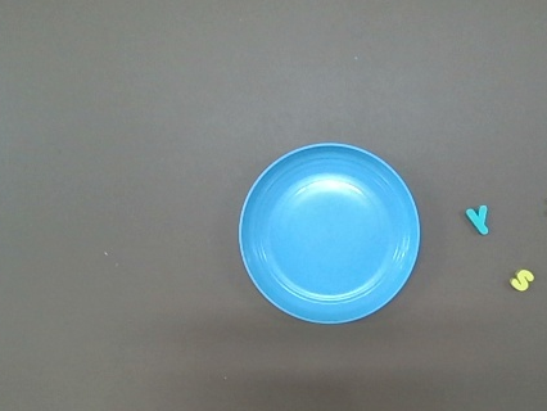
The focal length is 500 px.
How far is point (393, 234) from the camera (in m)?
0.558
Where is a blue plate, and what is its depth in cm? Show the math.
Position in the image: (330, 227)
Edges: (239, 233), (419, 233)
Size in the image = 419 − 239 = 180 px
Actual size ≈ 19.6 cm
Depth = focal length × actual size / size in the image = 500 × 19.6 / 180 = 54.4 cm
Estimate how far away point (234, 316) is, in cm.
58.6
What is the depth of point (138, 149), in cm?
55.9
